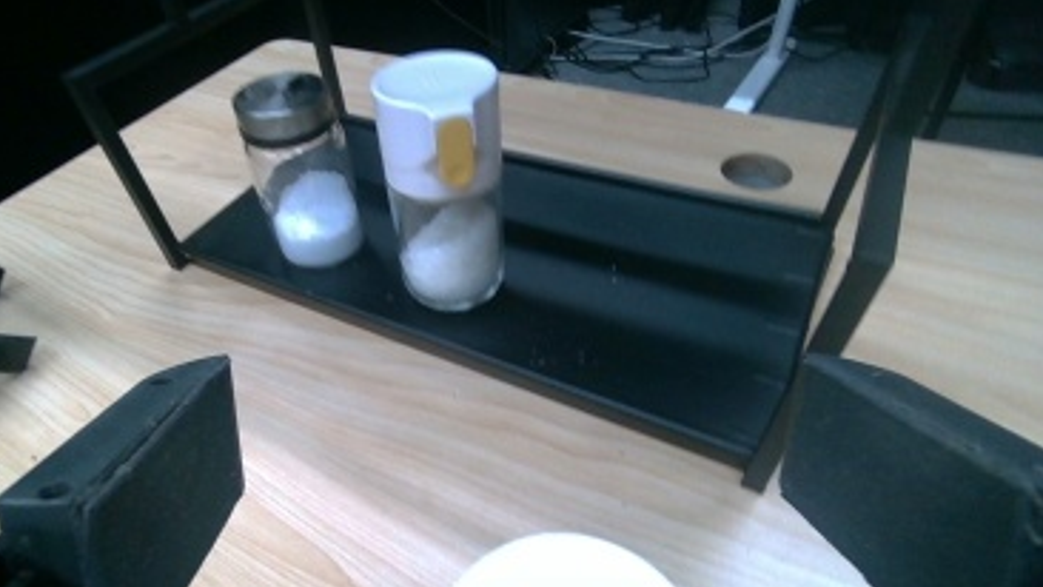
Prompt: For a 0.13 meters opening, is the white-lidded jar narrow enough?
Response: yes

Prompt: What's the biggest dimension of the white-lidded jar, in meters? Roughly is fine. Just the number.
Response: 0.13

Prompt: I want the one farther from the camera, the white-lidded jar or the table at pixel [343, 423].
Response: table

Prompt: How far into the scene is the black rack, counting from the camera, in meters? Roughly is fine. Just the number.
Response: 0.33

